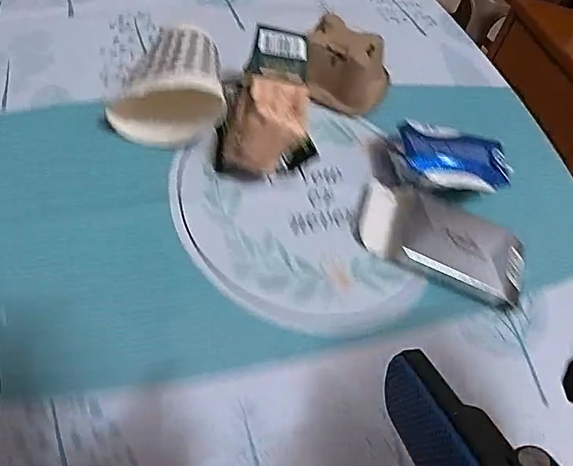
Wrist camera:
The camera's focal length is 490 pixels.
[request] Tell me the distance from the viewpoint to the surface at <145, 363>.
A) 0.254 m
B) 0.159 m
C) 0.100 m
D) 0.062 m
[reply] A)
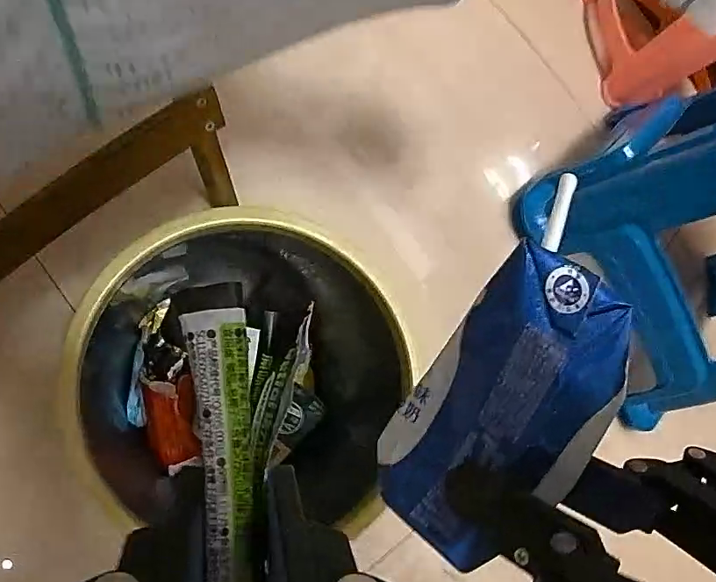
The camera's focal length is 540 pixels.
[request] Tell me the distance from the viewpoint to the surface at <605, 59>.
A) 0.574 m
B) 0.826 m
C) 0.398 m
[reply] B)
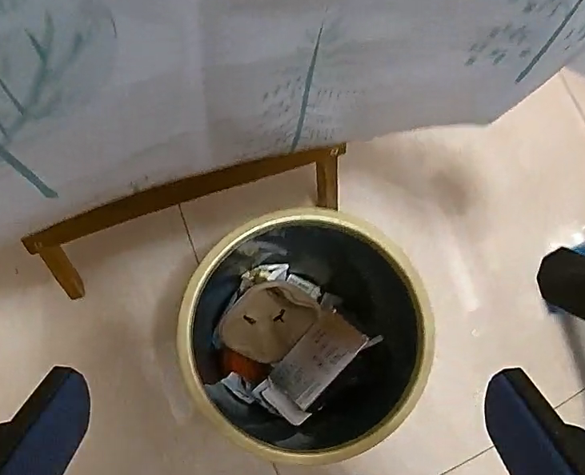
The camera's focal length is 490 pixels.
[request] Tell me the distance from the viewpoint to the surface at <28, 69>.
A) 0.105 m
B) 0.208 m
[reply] A)
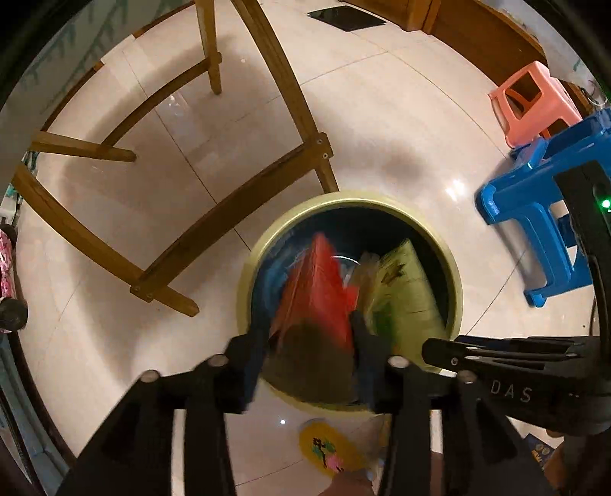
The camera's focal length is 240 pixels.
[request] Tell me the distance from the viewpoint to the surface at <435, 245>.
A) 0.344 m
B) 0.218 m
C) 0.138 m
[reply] B)
